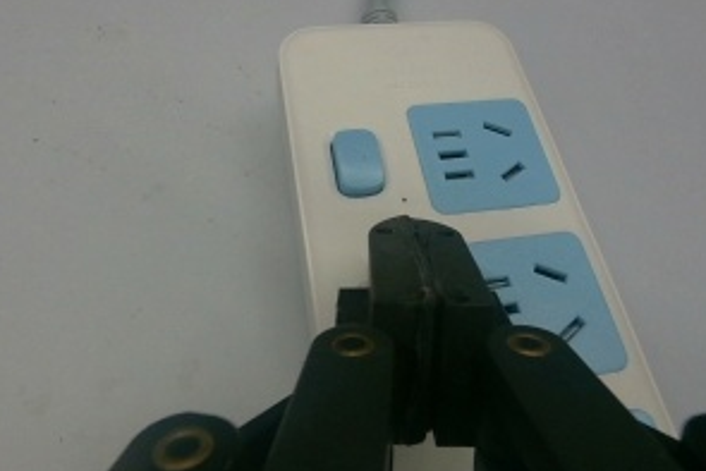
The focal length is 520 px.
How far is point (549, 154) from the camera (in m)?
0.14
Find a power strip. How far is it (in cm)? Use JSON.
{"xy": [422, 127], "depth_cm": 13.6}
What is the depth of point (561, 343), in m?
0.07
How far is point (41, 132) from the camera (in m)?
0.16
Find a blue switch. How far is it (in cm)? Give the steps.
Position in the image: (357, 163)
Opposite edges: (333, 167), (382, 158)
Span in pixels = √((382 − 333)² + (167 − 158)²) = 50 px
Actual span ≈ 1.2 cm
Depth = focal length × actual span ÷ span in pixels = 520 × 1.2 ÷ 50 = 12.5 cm
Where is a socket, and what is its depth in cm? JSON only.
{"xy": [546, 295], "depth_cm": 11.7}
